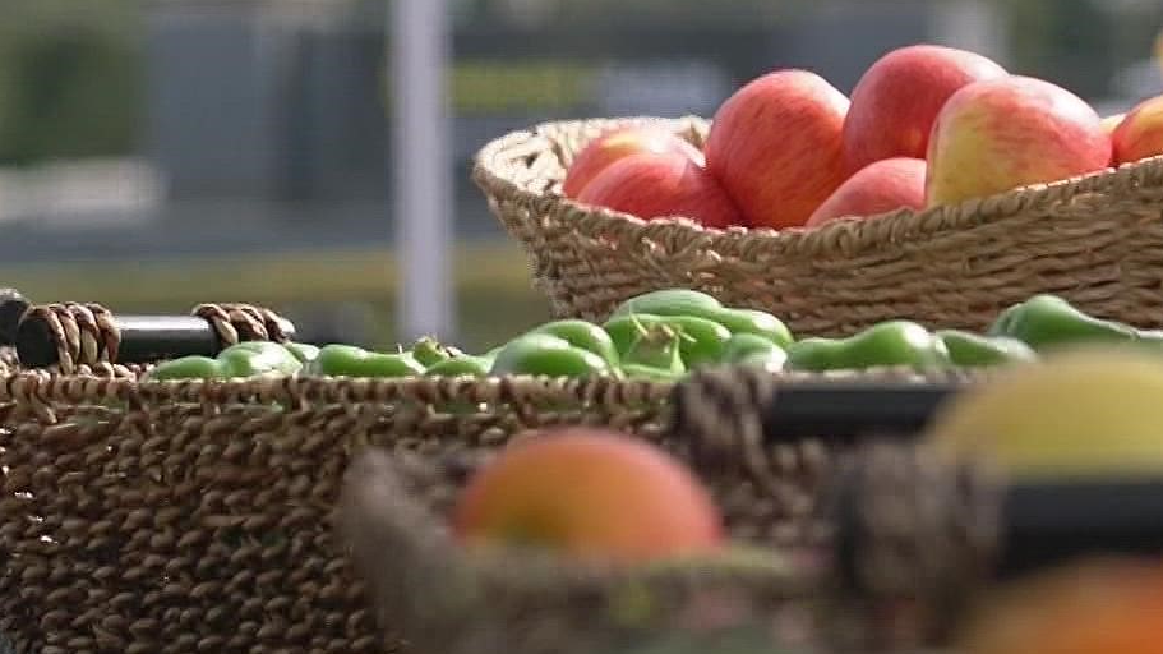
**I need the length of the apple in basket at x=589, y=497. A rough figure will do.**
Approximately 7 cm.

**How far does the camera sit from the apple in basket at x=589, y=497? A rough figure will do.**
It's 118 cm away.

